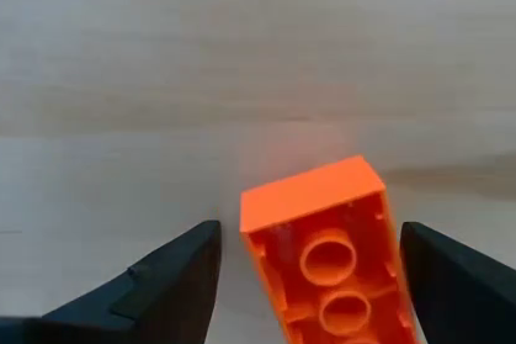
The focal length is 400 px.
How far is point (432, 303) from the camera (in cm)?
9.0
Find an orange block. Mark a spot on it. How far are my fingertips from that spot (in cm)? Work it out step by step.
Where the fingertips would meet: pixel (317, 241), depth ~ 11.0 cm
Orange block: pixel (318, 234), depth ~ 8.8 cm
Forward = object depth - fingertip depth = 8.8 - 11.0 = -2.2 cm
Right of the fingertips ~ -0.2 cm
Down from the fingertips ~ -0.5 cm
Distance = sqrt(forward**2 + right**2 + down**2) = sqrt((-2.2)**2 + (-0.2)**2 + (-0.5)**2) = 2.3 cm
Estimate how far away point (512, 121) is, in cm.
10.5
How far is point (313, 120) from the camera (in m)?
0.101
